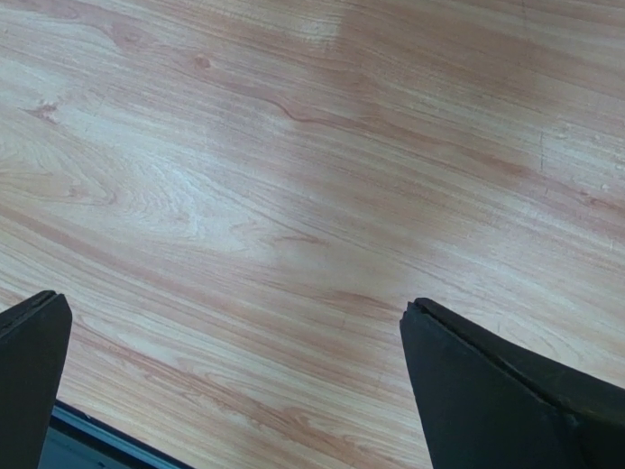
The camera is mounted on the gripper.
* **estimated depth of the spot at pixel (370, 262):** 32.5 cm
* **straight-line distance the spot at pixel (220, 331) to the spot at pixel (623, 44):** 25.5 cm
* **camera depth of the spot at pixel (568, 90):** 28.3 cm
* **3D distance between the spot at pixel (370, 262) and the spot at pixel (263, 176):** 7.6 cm
